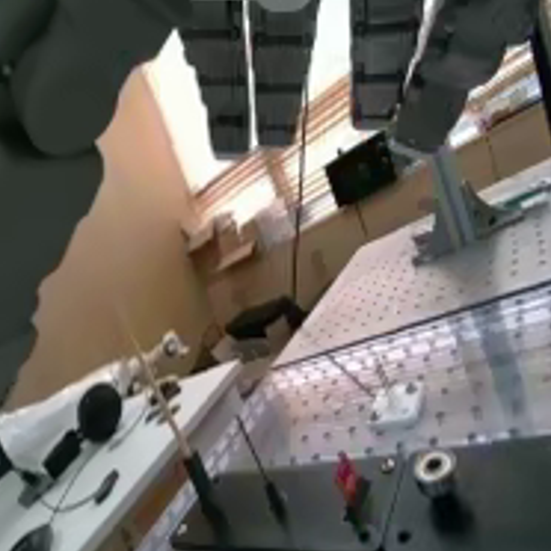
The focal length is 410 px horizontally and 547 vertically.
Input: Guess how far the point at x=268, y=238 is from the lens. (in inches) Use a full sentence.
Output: The camera sees the point at x=268, y=238 at a depth of 126.4 in.
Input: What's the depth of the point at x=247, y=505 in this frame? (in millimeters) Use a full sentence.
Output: The distance from the camera to the point at x=247, y=505 is 324 mm.
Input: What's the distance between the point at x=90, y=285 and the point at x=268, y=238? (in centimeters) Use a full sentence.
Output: The straight-line distance between the point at x=90, y=285 and the point at x=268, y=238 is 133.9 cm.
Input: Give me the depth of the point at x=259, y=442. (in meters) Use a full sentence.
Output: Along the camera's viewing axis, the point at x=259, y=442 is 0.420 m out.
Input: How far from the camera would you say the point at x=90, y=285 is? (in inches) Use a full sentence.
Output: The distance from the camera to the point at x=90, y=285 is 110.6 in.
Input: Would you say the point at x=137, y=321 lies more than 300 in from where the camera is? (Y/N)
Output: N.
